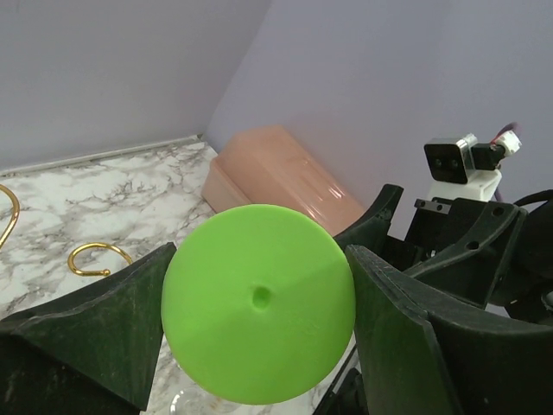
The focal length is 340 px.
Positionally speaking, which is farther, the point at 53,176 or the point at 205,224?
the point at 53,176

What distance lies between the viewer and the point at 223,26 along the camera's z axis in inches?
30.04

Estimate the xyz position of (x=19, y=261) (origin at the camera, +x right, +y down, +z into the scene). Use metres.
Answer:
(-0.424, 0.081, 0.547)

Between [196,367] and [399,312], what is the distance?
0.078 m

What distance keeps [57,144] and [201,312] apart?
0.731m

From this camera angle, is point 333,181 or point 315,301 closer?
point 315,301

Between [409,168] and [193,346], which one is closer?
[193,346]

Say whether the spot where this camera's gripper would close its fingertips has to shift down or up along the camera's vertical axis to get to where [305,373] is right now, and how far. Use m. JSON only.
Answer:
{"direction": "down", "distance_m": 0.040}

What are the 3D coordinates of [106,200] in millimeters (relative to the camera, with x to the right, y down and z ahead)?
(-364, -24, 713)

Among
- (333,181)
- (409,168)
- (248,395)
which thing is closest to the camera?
(248,395)

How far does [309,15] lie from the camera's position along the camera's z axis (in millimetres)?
786

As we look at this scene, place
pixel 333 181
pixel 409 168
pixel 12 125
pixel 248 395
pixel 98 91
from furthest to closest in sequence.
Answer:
pixel 333 181 > pixel 409 168 > pixel 98 91 > pixel 12 125 > pixel 248 395

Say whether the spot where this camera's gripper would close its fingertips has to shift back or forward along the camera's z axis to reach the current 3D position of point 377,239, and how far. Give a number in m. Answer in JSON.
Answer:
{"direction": "forward", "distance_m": 0.184}

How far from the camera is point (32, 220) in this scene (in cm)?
60.1

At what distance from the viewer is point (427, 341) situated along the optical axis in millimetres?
70

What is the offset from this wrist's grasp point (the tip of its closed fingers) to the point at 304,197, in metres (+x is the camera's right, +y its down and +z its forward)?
(0.062, -0.049, 0.585)

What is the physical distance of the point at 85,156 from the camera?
0.757 metres

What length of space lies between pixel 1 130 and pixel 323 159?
0.672 metres

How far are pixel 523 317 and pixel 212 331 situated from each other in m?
0.353

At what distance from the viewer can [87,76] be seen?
2.026 feet

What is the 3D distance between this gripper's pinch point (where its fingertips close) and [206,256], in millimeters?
30

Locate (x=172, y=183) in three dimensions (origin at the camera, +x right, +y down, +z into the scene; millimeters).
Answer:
(-267, -70, 848)

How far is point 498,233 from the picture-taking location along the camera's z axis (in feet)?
0.773

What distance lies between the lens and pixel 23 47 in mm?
502

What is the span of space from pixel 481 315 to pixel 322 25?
84.0cm

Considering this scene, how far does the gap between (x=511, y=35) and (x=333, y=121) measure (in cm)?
38.2

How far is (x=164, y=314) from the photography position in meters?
0.125
